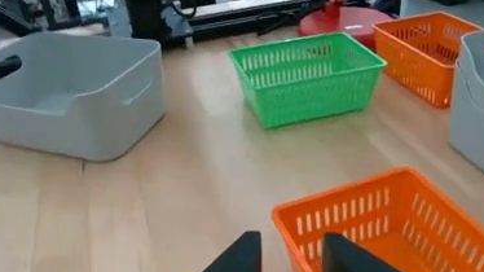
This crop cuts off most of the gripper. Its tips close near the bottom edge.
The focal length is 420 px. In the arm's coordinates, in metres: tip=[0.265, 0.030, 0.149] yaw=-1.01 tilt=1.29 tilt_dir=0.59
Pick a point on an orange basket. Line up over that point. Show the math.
Orange basket: at (390, 211)
Going straight down, the gripper lands: below the picture
Error right in the picture ≈ 0.081 m
Error up in the picture ≈ 0.166 m
Picture right, in the arm's axes = (cos(yaw), sin(yaw)) = (cos(-1.01), sin(-1.01)) = (0.532, -0.847)
Picture up, in the arm's axes = (-sin(yaw), cos(yaw)) = (0.847, 0.532)
Move = error right × picture right + error up × picture up = 0.081 × (0.532, -0.847) + 0.166 × (0.847, 0.532) = (0.184, 0.020) m
New position = tip + move = (0.265, 0.030) + (0.184, 0.020) = (0.449, 0.050) m
Distance to move = √(0.184² + 0.020²) = 0.185 m
Lined up already (within 0.02 m)? 0.185 ≥ 0.02, so no
